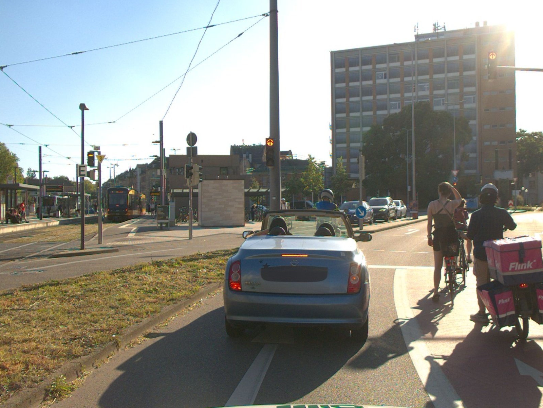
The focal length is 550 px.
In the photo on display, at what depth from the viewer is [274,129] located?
16.5 m

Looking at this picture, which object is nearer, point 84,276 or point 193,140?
point 84,276

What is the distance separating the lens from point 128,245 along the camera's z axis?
2114cm

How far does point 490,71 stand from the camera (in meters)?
16.5

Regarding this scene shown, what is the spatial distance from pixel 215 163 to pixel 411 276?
62228 millimetres

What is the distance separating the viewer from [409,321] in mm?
7197

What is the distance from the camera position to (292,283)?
5872 mm

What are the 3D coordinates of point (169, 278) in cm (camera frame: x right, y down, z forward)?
(-182, 127, 992)

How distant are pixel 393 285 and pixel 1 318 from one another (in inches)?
255

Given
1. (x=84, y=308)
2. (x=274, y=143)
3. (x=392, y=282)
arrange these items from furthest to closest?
(x=274, y=143), (x=392, y=282), (x=84, y=308)

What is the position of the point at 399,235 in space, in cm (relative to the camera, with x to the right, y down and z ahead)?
(555, 131, 2353)

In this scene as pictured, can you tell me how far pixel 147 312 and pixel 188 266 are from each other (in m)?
4.54

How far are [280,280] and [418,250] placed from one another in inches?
493

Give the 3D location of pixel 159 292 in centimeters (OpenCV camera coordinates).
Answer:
(-171, 129, 848)

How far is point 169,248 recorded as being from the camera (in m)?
19.8

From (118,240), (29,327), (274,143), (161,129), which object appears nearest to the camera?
(29,327)

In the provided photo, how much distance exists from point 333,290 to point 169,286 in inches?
164

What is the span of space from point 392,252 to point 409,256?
3.53 feet

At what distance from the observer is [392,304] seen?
27.3ft

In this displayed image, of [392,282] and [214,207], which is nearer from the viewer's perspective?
[392,282]

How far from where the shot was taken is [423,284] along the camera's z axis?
10.2 m

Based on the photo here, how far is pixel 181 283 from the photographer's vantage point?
943 centimetres
